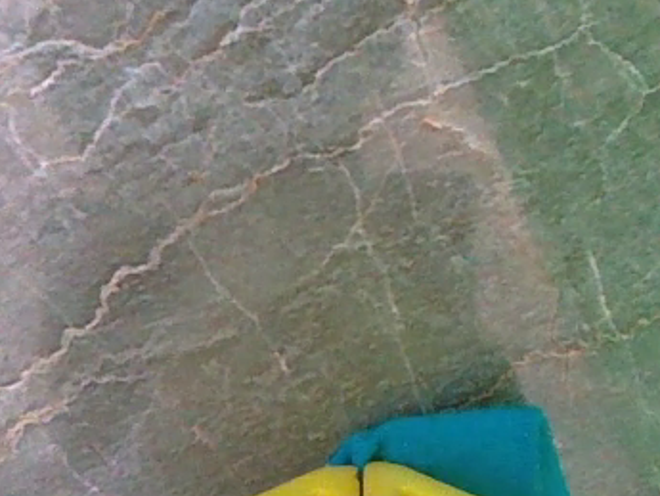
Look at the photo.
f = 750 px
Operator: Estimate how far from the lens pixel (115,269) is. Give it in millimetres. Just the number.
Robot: 84
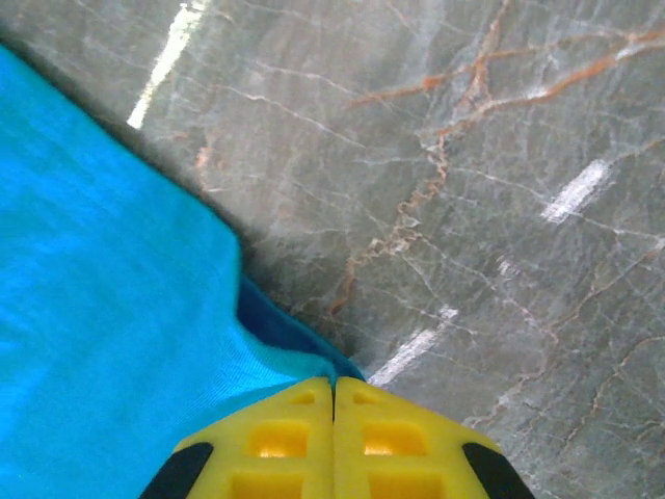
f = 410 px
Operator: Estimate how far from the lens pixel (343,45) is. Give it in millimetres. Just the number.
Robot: 90
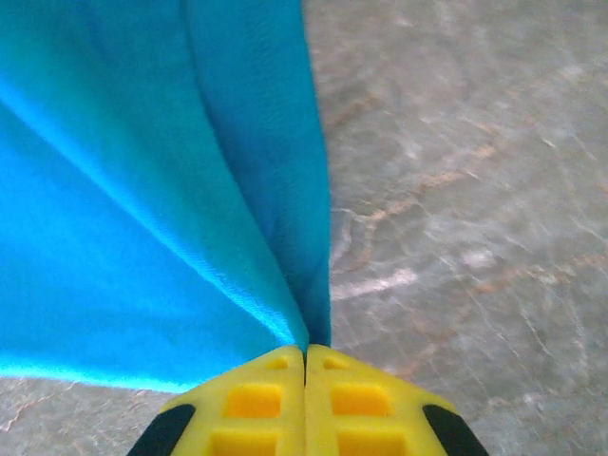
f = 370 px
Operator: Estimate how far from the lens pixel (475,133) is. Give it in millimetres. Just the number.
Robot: 127
